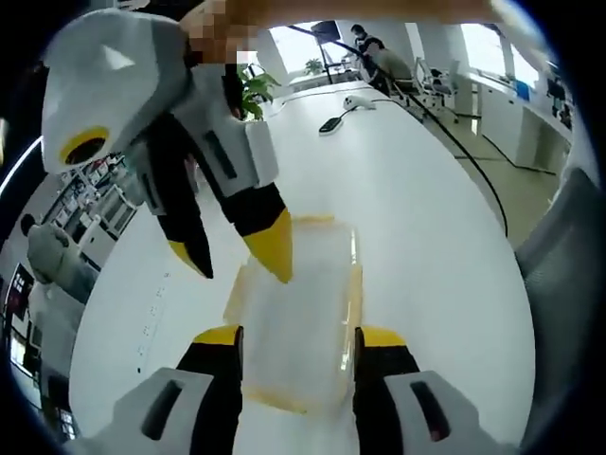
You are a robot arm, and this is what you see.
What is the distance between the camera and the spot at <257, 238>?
It's 103 mm away.

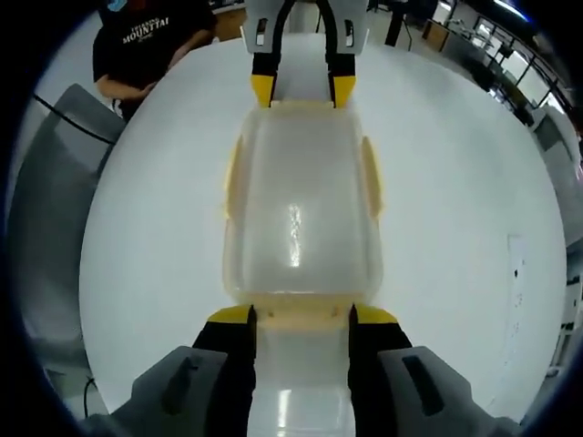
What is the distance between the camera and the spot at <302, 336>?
It's 114 mm away.

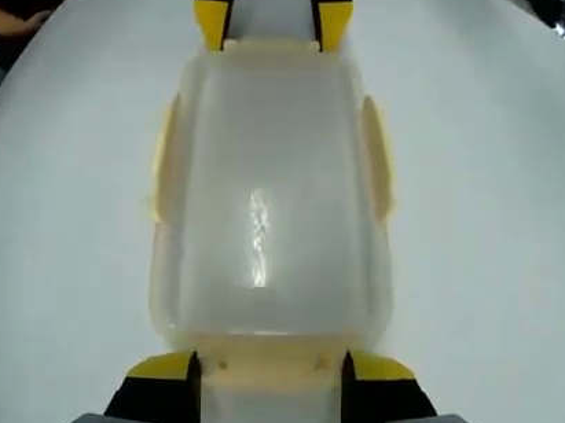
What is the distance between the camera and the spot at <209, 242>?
It's 134 mm away.

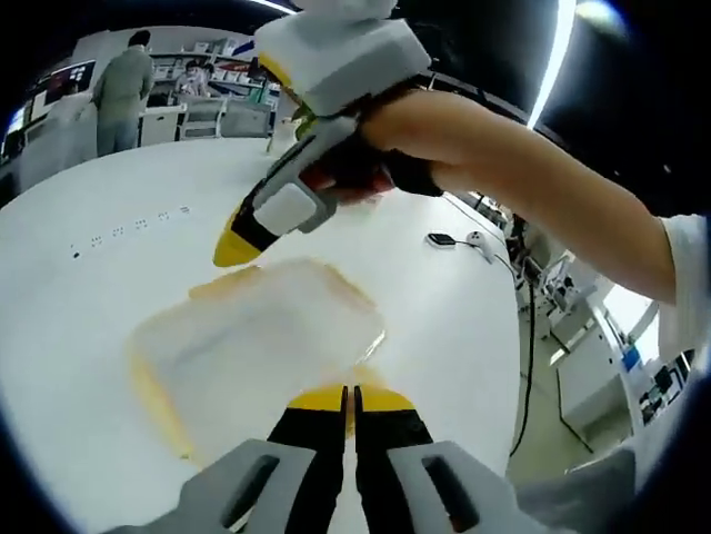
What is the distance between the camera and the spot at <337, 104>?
It's 78 mm away.

